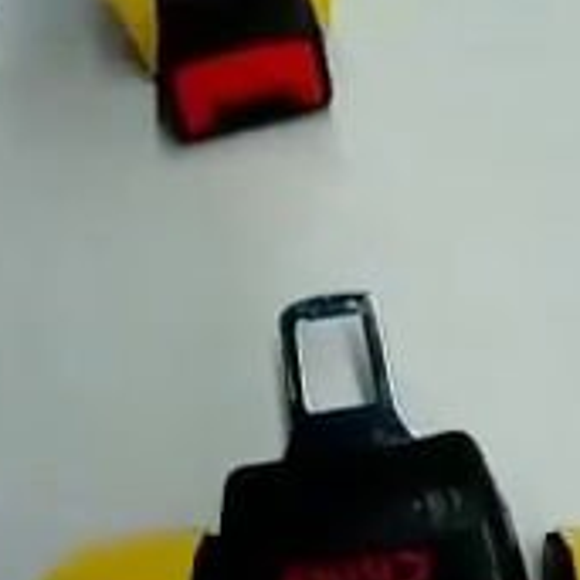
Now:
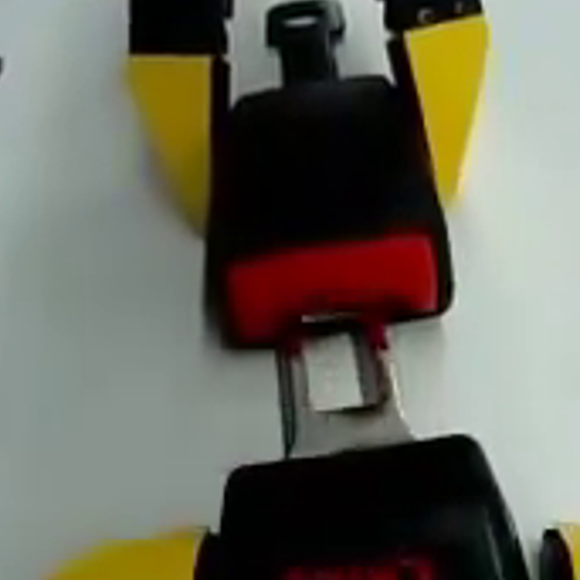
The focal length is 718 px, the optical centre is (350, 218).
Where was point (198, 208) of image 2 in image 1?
[149, 58]
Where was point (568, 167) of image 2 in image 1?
[428, 15]
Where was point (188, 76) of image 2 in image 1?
out of view
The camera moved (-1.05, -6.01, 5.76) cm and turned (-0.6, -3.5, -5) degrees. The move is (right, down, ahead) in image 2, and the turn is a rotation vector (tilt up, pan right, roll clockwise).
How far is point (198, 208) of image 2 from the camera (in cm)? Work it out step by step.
Same point in image 1: (149, 58)
Lens distortion: too large to triangulate
Depth ~ 18.3 cm
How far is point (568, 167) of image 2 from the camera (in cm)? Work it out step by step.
Same point in image 1: (428, 15)
Lens distortion: too large to triangulate
Depth ~ 19.7 cm
